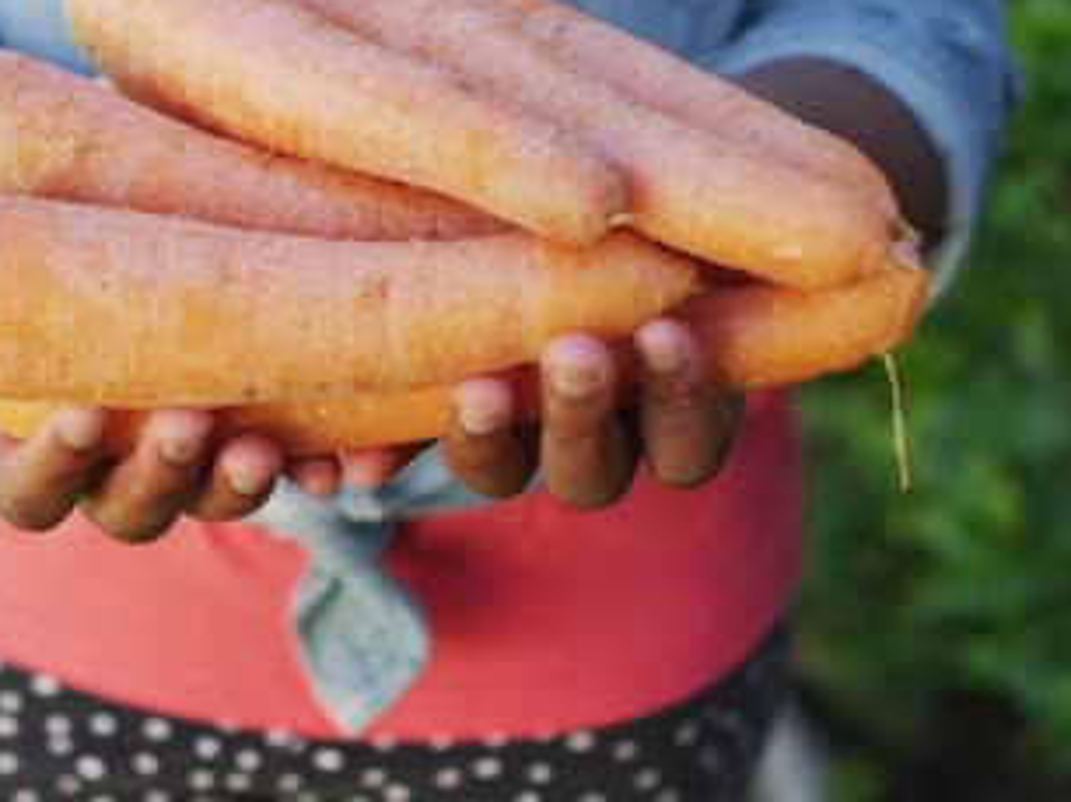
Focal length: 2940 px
Q1. Report the depth value at the orange carrot near <236, 302>. I need it in centimeters.
A1. Around 70.7 centimeters.

Q2. Please report the distance between the lens and the carrot near <715, 316>. I need it in centimeters.
A2. Around 70.6 centimeters.

Q3. What distance separates the surface at <288, 194> from the camera (centimeters)?
A3. Around 72.6 centimeters.

Q4. Next, the distance between the orange carrot near <236, 302> and the carrot near <715, 316>. I need it in centimeters.
A4. Around 11.5 centimeters.

Q5. What's the distance to the surface at <253, 327> from the camera position (centimeters)?
A5. Around 70.5 centimeters.

